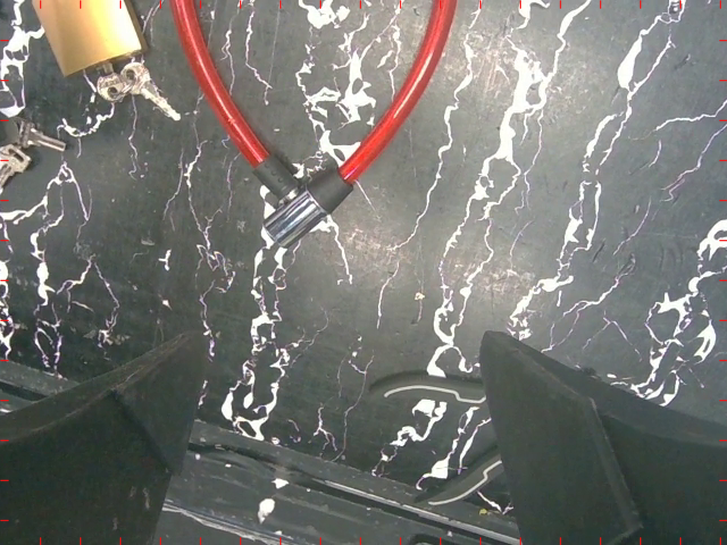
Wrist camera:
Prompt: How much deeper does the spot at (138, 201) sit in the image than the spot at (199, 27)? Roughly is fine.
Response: 0.05 m

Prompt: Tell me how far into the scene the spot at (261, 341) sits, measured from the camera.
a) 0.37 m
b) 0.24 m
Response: a

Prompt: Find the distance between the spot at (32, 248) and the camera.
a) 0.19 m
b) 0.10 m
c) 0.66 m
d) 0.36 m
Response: d

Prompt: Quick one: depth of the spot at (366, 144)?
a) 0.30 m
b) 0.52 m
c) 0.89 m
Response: a

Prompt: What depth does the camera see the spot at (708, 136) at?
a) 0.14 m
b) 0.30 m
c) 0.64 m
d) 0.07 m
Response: b

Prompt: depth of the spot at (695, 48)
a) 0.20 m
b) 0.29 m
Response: b

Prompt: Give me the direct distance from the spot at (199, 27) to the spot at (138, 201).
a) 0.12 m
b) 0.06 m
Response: a

